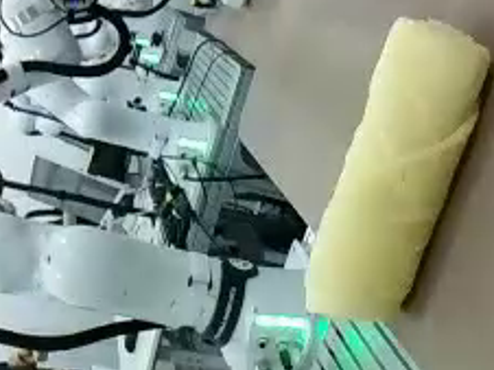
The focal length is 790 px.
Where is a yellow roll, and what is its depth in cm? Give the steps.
Location: (427, 84)
Edges: (347, 317), (449, 28)
Size in pixels = √((449 − 347)² + (317 − 28)²) = 306 px
Real size ≈ 21.7 cm
Distance = focal length × real size / size in pixels = 790 × 21.7 / 306 = 56.0 cm
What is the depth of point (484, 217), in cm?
52.4
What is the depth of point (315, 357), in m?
1.091
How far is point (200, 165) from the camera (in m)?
2.223
